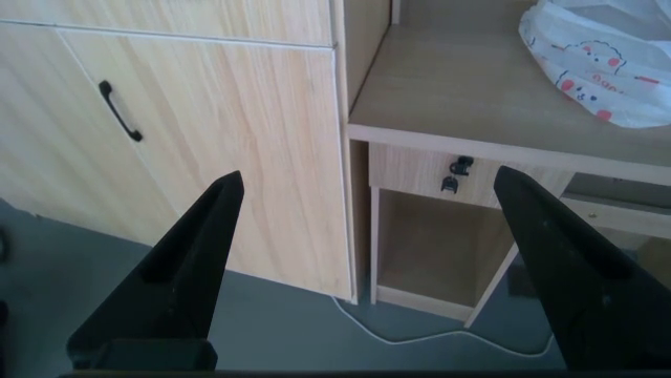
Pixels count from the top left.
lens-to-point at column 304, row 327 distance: 105.1 centimetres
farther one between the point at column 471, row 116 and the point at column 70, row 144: the point at column 70, row 144
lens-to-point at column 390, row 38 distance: 65.4 centimetres
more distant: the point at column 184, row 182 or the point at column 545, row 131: the point at column 184, row 182
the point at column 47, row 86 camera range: 64.6 centimetres
